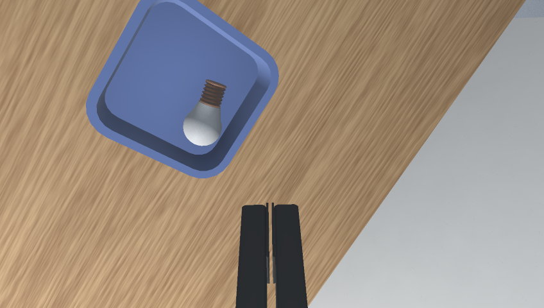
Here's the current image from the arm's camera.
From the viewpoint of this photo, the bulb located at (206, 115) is 24 cm away.
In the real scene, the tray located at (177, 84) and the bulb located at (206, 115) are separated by 4 cm, point to point.
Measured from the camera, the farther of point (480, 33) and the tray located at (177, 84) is point (480, 33).
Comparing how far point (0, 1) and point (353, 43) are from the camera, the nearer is point (0, 1).
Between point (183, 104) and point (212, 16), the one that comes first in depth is point (212, 16).
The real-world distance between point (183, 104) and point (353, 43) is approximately 16 cm.
